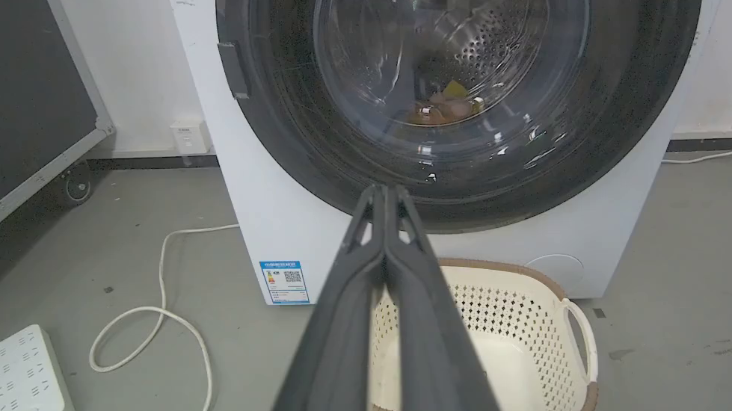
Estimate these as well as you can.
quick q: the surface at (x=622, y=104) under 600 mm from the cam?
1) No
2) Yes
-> 2
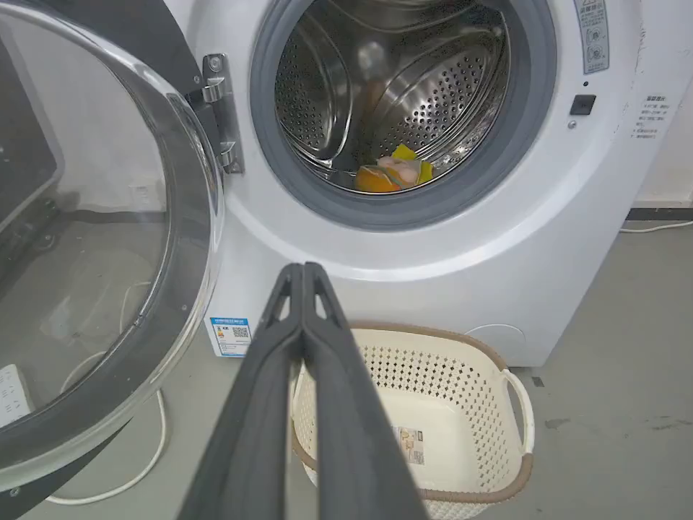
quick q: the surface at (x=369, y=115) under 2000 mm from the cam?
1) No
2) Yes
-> 2
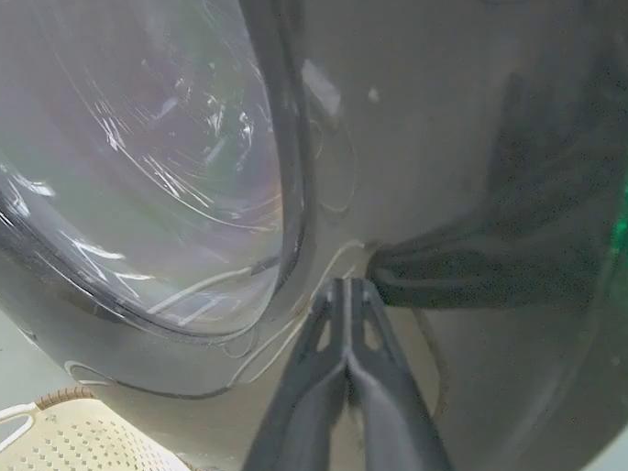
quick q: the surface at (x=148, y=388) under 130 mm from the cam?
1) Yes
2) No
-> 2
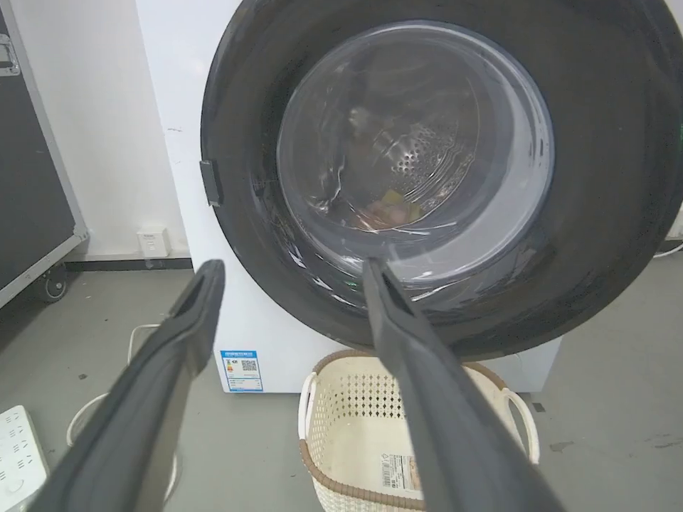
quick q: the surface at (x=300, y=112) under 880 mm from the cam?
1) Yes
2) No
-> 1
